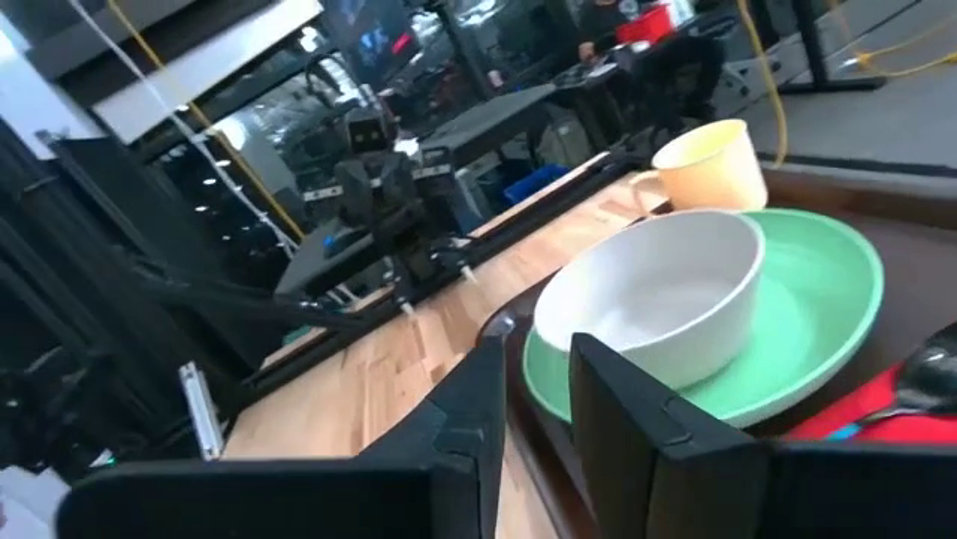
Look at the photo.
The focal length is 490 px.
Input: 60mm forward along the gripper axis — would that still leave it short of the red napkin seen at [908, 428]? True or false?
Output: True
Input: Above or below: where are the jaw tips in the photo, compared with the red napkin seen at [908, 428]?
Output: Above
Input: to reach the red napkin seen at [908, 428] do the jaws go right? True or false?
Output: True
